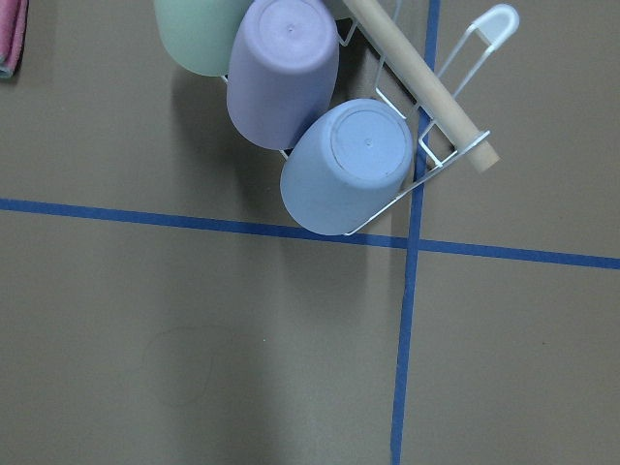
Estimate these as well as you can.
| true distance the point at (502,259) to the point at (528,190) | 0.067 m |
| the point at (362,233) / the point at (205,381) distance | 0.190 m |
| depth at the point at (502,259) | 0.403 m |
| the point at (354,160) camera range | 0.247 m |
| the point at (565,35) distance from viewpoint | 0.413 m |
| the point at (362,233) observed depth | 0.401 m |
| the point at (354,160) / the point at (139,150) distance | 0.236 m |
| camera depth of the point at (528,190) | 0.406 m |
